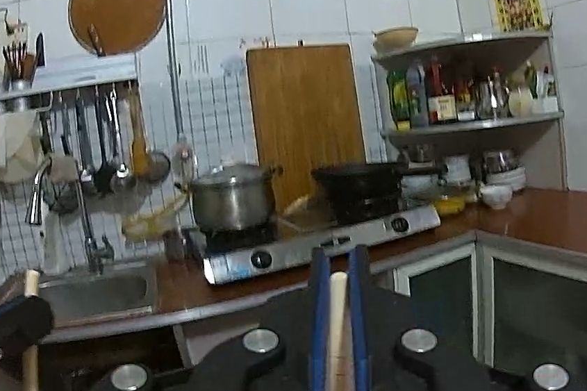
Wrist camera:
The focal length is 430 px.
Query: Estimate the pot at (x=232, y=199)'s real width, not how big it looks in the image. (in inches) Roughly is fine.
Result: 10
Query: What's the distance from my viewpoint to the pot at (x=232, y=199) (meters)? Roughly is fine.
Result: 1.15
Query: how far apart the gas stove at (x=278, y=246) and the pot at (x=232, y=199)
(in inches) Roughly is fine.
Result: 7
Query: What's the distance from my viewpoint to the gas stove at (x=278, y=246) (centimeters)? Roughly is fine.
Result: 108
